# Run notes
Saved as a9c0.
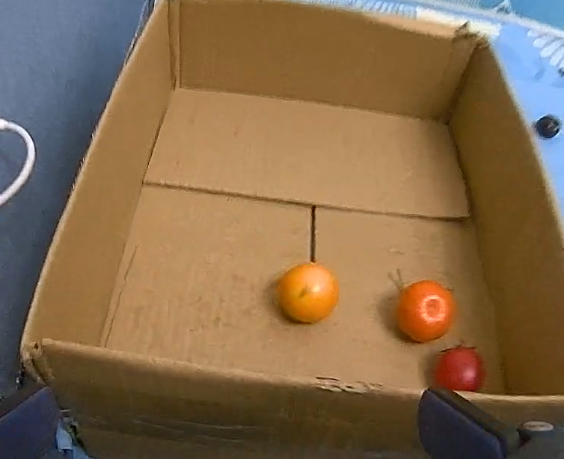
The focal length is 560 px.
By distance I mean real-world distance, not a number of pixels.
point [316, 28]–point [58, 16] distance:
8 inches
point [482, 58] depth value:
17 inches
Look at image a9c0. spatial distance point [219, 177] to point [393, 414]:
10 inches
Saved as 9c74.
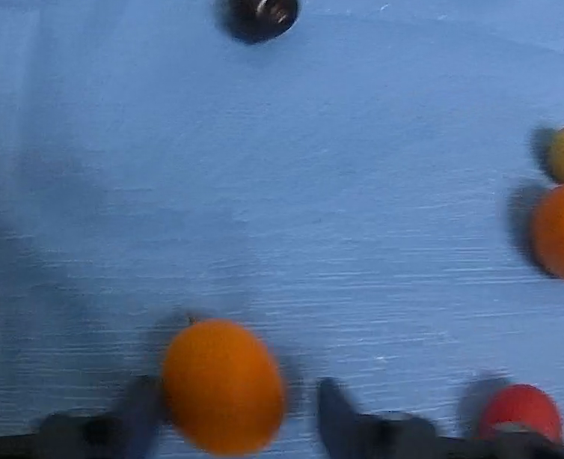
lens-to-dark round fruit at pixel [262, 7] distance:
8 inches
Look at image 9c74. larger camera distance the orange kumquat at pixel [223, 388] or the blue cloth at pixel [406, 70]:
The blue cloth
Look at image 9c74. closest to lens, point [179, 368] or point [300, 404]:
Point [179, 368]
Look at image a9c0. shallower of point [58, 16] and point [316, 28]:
Point [58, 16]
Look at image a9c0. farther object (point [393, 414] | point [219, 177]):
Point [219, 177]
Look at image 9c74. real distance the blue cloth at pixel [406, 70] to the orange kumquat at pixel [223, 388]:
6 inches
